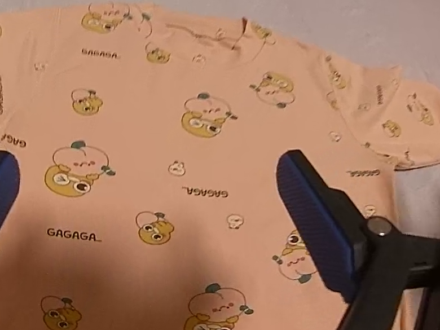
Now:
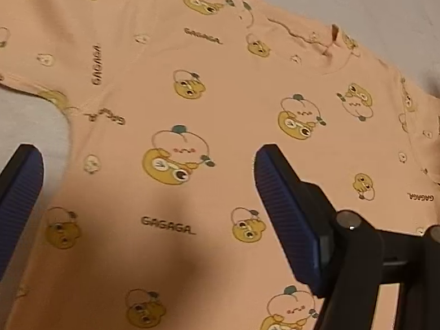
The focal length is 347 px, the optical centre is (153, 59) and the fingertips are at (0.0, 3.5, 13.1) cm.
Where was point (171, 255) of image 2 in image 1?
[80, 263]
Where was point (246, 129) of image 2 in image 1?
[148, 136]
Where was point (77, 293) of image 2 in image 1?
out of view
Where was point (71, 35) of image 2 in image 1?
out of view
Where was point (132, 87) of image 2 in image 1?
[32, 111]
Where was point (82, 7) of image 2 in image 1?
out of view
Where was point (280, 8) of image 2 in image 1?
[182, 12]
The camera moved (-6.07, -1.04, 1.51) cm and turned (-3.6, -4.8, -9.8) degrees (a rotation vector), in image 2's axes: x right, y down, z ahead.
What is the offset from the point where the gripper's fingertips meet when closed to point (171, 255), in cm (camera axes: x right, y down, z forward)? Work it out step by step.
In image 1: (80, 263)
Lens distortion: too large to triangulate
Estimated depth: about 18.2 cm
Right of the camera: about 1.1 cm
Down from the camera: about 11.6 cm
Offset = (right, down, depth) - fingertips = (1.1, 11.6, 18.2) - (0.0, 3.5, 13.1) = (1.1, 8.1, 5.1) cm
If I closed now, would that point be between the fingertips? no
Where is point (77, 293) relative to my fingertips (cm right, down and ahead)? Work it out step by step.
In image 1: out of view, so can't triangulate
Estimated depth: about 15.7 cm
Right of the camera: about -4.2 cm
Down from the camera: about 12.9 cm
Offset = (right, down, depth) - fingertips = (-4.2, 12.9, 15.7) - (0.0, 3.5, 13.1) = (-4.2, 9.4, 2.6) cm
If I closed now, would that point be between the fingertips? no
